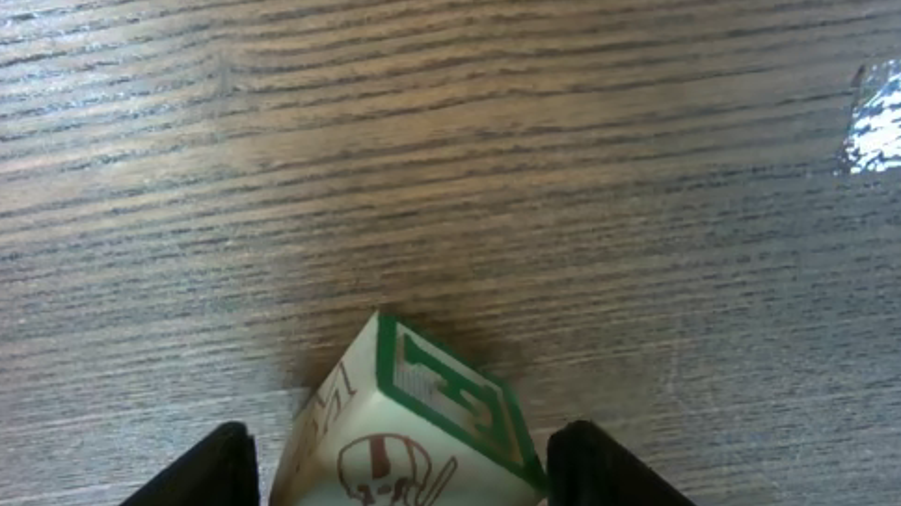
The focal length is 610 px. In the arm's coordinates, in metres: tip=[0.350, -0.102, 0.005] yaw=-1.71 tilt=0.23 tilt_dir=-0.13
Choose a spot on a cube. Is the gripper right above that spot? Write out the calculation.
Cube: pixel (408, 479)
Where the gripper would land: (407, 453)
Gap right in the image ≈ 0.001 m
Gap up in the image ≈ 0.001 m
Image right, in the arm's axes = (cos(yaw), sin(yaw)) = (cos(-1.71), sin(-1.71)) = (-0.139, -0.990)
Image up, in the arm's axes = (-sin(yaw), cos(yaw)) = (0.990, -0.139)
Move = gap right × image right + gap up × image up = 0.001 × (-0.139, -0.990) + 0.001 × (0.990, -0.139) = (0.001, -0.001) m
Goal = tip + move = (0.350, -0.102) + (0.001, -0.001) = (0.351, -0.103) m
Distance to move = √(0.001² + (-0.001)²) = 0.001 m
Lined up (within 0.02 m)? 0.001 < 0.02, so yes
